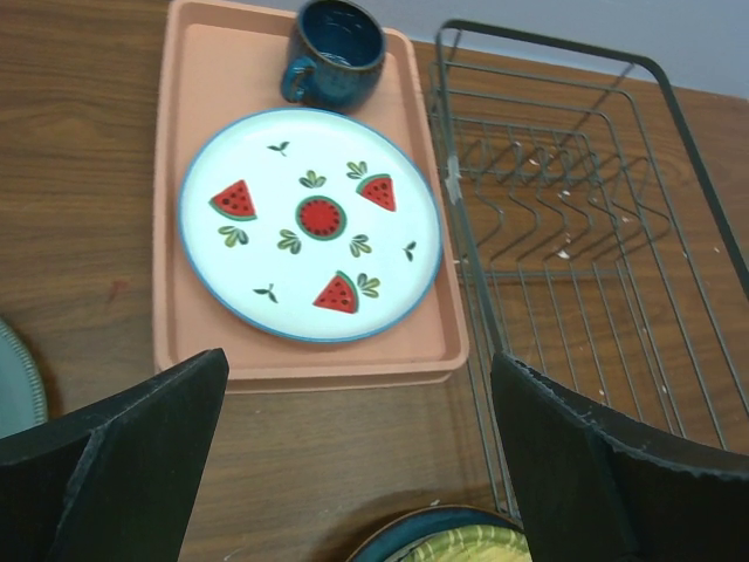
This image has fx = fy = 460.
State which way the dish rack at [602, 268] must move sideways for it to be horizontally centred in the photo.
left

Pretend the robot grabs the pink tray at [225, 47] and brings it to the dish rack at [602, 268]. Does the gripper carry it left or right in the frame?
right

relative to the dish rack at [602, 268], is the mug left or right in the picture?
left

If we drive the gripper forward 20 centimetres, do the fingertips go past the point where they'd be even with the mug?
no

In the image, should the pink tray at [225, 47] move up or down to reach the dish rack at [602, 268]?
down

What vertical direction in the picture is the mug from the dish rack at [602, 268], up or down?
up

